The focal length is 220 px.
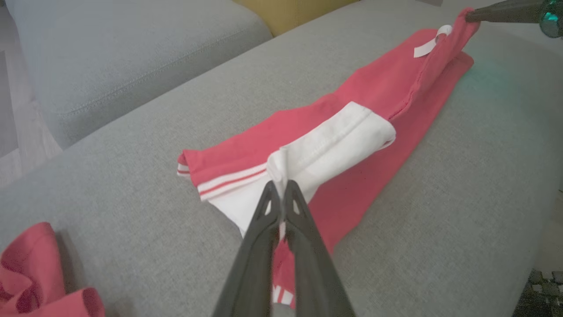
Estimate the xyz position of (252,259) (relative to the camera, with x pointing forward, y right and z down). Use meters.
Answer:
(0.065, -0.009, 0.028)

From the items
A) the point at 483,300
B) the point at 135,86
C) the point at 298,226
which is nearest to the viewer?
the point at 298,226

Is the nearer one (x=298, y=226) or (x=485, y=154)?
(x=298, y=226)

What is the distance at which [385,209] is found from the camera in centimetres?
20.3

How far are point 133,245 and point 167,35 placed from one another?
47.5 centimetres

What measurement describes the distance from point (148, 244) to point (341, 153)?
0.18 meters

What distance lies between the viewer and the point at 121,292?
0.556 ft

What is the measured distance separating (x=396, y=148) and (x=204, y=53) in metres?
0.45

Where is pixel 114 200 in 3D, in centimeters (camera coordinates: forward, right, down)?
(21.6, -17.3, 3.4)

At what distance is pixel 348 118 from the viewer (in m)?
0.15

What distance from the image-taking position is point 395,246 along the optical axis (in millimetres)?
188

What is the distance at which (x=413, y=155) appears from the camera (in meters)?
0.23

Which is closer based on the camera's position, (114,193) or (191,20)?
(114,193)

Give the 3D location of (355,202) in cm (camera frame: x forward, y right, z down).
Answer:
(20.0, 6.9, 3.2)

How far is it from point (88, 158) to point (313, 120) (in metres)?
0.28

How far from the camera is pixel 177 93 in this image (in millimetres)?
325

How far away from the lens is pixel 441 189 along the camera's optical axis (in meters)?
0.22

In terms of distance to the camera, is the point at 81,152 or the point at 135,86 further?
the point at 135,86

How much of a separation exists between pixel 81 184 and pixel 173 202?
0.12m

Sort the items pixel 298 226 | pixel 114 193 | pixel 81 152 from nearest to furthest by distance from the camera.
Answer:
1. pixel 298 226
2. pixel 114 193
3. pixel 81 152

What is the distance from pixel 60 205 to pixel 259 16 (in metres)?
0.65

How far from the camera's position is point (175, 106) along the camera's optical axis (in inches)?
11.85

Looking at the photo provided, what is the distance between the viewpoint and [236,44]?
51.6cm
